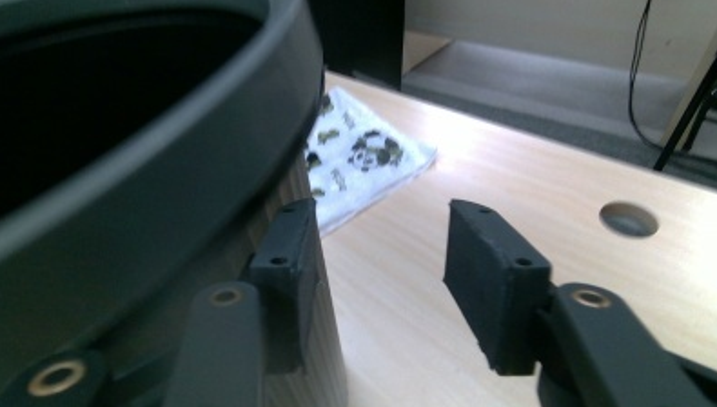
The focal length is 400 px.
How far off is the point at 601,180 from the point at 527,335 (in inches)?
17.14

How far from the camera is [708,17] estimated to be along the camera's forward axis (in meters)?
1.146

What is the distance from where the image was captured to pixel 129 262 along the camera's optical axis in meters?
0.083

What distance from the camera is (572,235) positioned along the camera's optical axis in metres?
0.391

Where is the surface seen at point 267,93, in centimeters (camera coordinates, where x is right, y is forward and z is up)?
(-2.5, 10.6, 3.0)

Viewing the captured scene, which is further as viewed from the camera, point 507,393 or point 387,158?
point 387,158

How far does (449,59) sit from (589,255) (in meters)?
1.906

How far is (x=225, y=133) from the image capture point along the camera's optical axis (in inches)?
3.73

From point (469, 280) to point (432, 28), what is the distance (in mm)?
1822

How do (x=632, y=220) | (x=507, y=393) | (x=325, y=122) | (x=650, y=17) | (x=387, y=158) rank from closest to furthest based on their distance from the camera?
1. (x=507, y=393)
2. (x=632, y=220)
3. (x=387, y=158)
4. (x=325, y=122)
5. (x=650, y=17)

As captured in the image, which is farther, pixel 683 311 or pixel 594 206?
pixel 594 206

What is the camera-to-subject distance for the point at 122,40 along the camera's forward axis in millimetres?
212

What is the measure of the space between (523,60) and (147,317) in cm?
218.4

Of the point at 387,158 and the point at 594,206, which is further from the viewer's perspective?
the point at 387,158

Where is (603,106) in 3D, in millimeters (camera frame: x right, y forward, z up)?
(988, 1609, 392)

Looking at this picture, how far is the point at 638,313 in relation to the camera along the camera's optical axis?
32.6cm

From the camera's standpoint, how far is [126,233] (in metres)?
0.081

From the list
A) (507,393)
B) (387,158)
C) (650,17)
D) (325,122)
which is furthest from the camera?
(650,17)

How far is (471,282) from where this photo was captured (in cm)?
9.0

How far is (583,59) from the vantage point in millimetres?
1397

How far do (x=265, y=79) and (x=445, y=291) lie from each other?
30.1 cm

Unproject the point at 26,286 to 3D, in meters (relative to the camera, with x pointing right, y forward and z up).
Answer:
(-0.062, 0.070, -0.015)

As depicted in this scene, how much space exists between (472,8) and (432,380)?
1.579m
